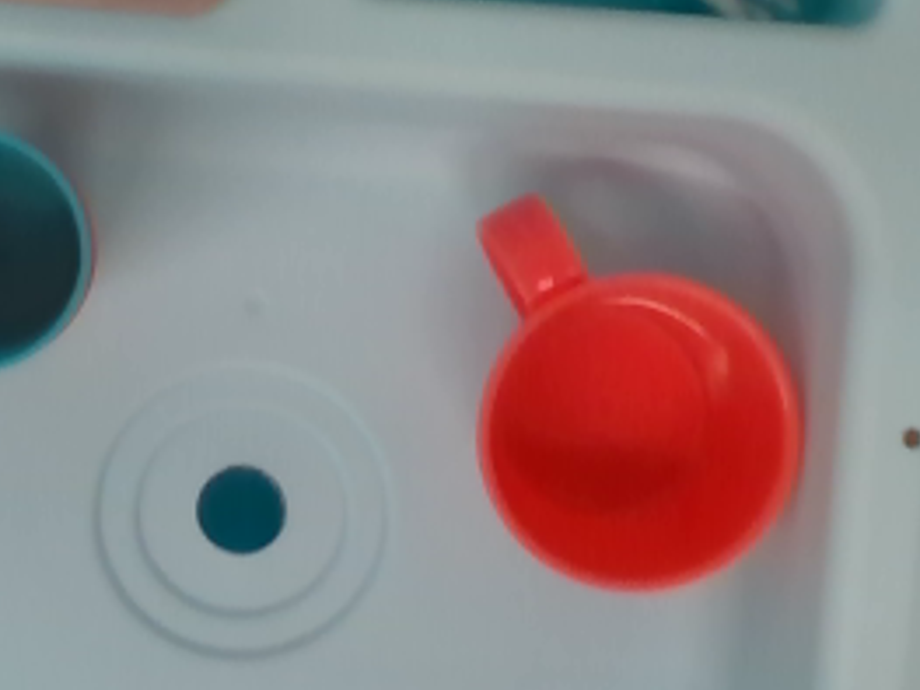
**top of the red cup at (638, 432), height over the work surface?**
8.4 cm

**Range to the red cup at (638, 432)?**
42.7 cm

